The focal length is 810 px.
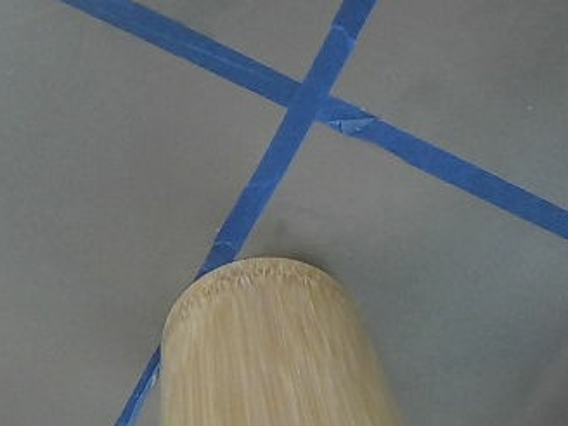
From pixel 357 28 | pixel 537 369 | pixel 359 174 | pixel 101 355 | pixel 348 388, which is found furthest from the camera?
pixel 537 369

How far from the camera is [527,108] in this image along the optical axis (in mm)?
287

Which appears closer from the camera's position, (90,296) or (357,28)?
(357,28)

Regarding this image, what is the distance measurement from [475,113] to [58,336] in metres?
0.17

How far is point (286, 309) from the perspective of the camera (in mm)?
269

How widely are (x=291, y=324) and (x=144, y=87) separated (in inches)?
3.64

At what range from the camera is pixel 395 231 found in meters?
0.30

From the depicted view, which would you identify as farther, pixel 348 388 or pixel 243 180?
pixel 243 180

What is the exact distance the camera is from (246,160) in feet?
0.93

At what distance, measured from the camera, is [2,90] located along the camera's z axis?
0.866 feet

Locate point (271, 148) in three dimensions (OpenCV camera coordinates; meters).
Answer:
(-0.005, -0.023, 0.283)

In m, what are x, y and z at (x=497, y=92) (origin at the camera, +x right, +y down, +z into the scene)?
(0.074, -0.042, 0.283)

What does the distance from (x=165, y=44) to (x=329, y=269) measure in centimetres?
10.3

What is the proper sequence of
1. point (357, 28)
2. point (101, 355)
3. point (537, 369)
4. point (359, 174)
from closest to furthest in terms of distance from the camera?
point (357, 28), point (359, 174), point (101, 355), point (537, 369)

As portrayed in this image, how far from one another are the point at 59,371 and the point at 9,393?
23 millimetres

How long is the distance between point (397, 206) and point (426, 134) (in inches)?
1.14

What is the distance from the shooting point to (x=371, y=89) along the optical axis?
0.28 metres

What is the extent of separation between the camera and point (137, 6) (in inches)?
10.15

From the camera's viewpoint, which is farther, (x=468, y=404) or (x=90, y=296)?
(x=468, y=404)

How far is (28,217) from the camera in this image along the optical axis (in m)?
0.28

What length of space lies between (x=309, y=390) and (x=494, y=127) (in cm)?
12.1

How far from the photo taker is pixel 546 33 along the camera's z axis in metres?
0.28

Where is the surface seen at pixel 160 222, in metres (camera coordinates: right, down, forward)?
(-0.045, 0.003, 0.290)
